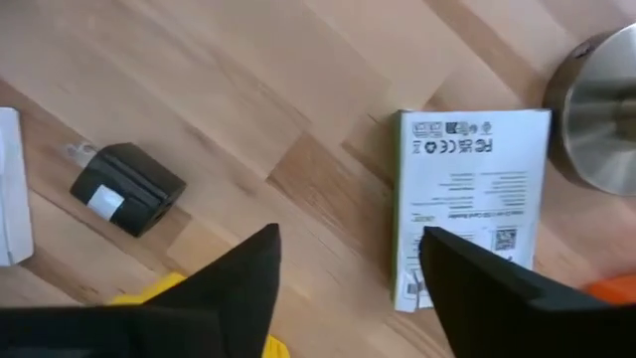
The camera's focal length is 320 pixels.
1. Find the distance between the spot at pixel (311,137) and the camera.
It's roughly 19.4 centimetres from the lens.
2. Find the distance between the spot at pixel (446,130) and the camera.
It's roughly 17.8 centimetres from the lens.
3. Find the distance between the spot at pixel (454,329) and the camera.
It's roughly 8.2 centimetres from the lens.
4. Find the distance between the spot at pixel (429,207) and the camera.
It's roughly 18.5 centimetres from the lens.
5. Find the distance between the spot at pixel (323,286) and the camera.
It's roughly 21.1 centimetres from the lens.
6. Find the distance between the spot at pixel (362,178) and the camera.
It's roughly 20.0 centimetres from the lens.
